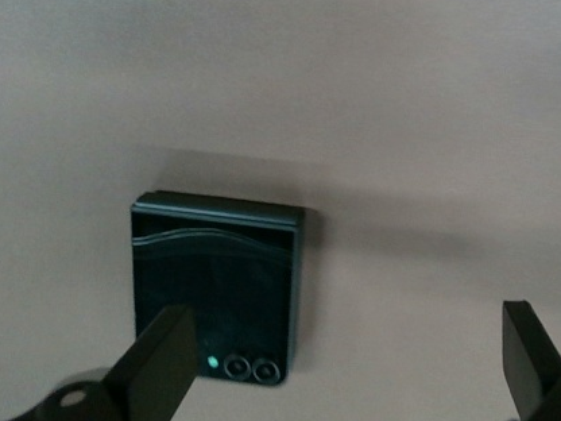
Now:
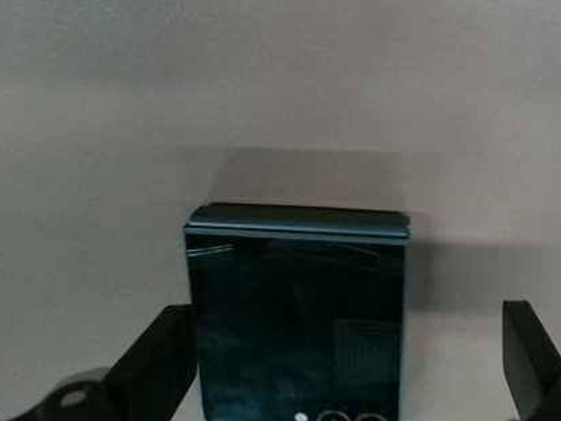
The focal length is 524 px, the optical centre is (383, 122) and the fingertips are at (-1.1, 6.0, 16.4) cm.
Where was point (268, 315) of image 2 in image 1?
[191, 279]
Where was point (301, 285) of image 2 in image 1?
[217, 258]
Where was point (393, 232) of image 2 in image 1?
[284, 220]
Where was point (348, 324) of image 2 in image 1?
[250, 289]
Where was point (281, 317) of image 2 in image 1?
[200, 281]
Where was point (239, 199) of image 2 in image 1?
[178, 188]
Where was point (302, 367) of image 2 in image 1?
[215, 322]
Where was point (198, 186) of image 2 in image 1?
[146, 176]
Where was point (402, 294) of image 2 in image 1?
[291, 268]
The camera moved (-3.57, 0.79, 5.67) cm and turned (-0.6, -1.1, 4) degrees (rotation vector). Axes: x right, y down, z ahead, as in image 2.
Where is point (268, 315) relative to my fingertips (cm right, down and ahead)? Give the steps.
Match in image 1: (191, 279)
Lens distortion: small
Without the rotation = (191, 279) rotated by (0.6, 1.1, -4) degrees = (214, 285)
Parallax in x = 214 − 268 = -54 px
Pixels from centre = 214 − 383 = -169 px
Depth = (focal length × move right − pixels from centre × move ahead) / parallax = (524 × (-3.57) − (-169) × 5.67) / (-54) = (-1870.68 − (-958.23)) / (-54) = -912.45 / (-54) = 16.9 cm
Right of the camera = (x − centre x) × depth / focal length = (268 − 383) × 16.9 / 524 = -3.7 cm
Down from the camera = (y − centre y) × depth / focal length = (315 − 122) × 16.9 / 524 = 6.2 cm
From the fingertips = (right, down, depth) − fingertips = (-3.7, 6.2, 16.9) − (-1.1, 6.0, 16.4) = (-2.6, 0.2, 0.5) cm
Between the fingers? maybe
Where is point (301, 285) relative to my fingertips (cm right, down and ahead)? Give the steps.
Match in image 1: (217, 258)
Lens distortion: small
Without the rotation = (217, 258) rotated by (0.6, 1.1, -4) degrees = (238, 262)
Parallax in x = 238 − 301 = -63 px
Pixels from centre = 238 − 383 = -145 px
Depth = (focal length × move right − pixels from centre × move ahead) / parallax = (524 × (-3.57) − (-145) × 5.67) / (-63) = (-1870.68 − (-822.15)) / (-63) = -1048.53 / (-63) = 16.6 cm
Right of the camera = (x − centre x) × depth / focal length = (301 − 383) × 16.6 / 524 = -2.6 cm
Down from the camera = (y − centre y) × depth / focal length = (285 − 122) × 16.6 / 524 = 5.2 cm
From the fingertips = (right, down, depth) − fingertips = (-2.6, 5.2, 16.6) − (-1.1, 6.0, 16.4) = (-1.5, -0.8, 0.2) cm
Between the fingers? yes
